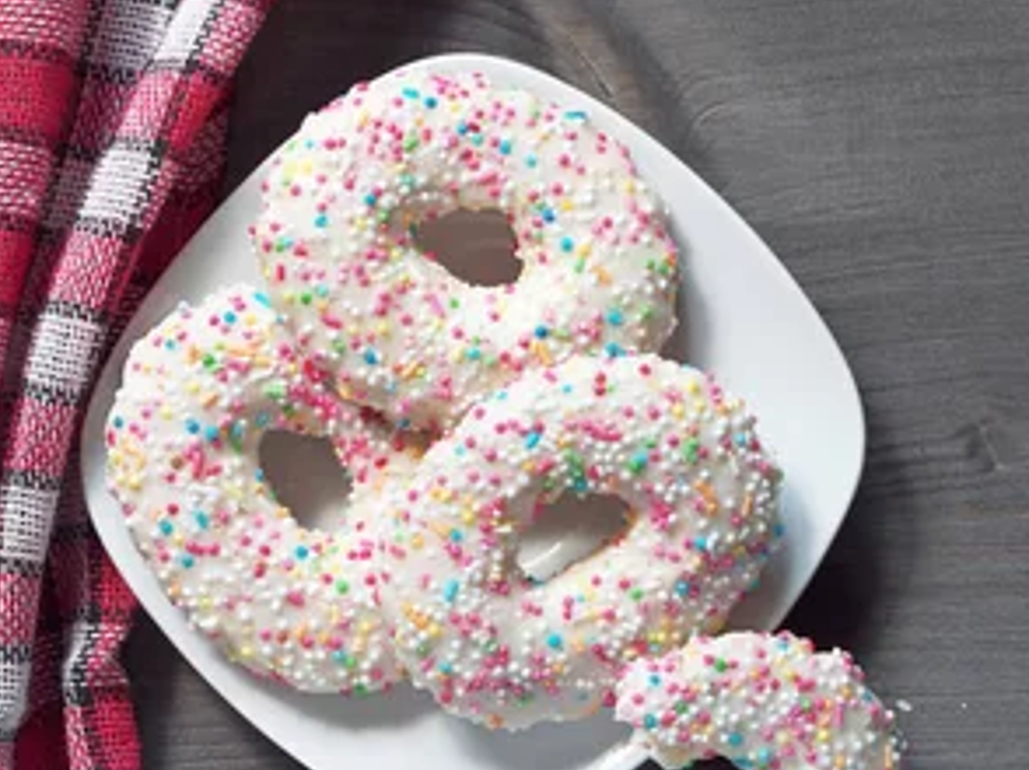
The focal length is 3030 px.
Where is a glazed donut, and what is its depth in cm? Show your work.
Pixel: (435, 176)
Endpoints: (253, 225), (677, 257)
Size in pixels = √((677 − 253)² + (257 − 225)²) = 425 px
Physical size ≈ 8.2 cm
Distance from the camera = focal length × physical size / size in pixels = 3030 × 8.2 / 425 = 58.5 cm
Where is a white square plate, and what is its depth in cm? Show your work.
Pixel: (404, 719)
Endpoints: (271, 740), (789, 278)
Size in pixels = √((789 − 271)² + (740 − 278)²) = 694 px
Physical size ≈ 13.9 cm
Distance from the camera = focal length × physical size / size in pixels = 3030 × 13.9 / 694 = 60.7 cm
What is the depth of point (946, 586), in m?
0.627
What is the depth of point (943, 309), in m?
0.623
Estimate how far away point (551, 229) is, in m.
0.585
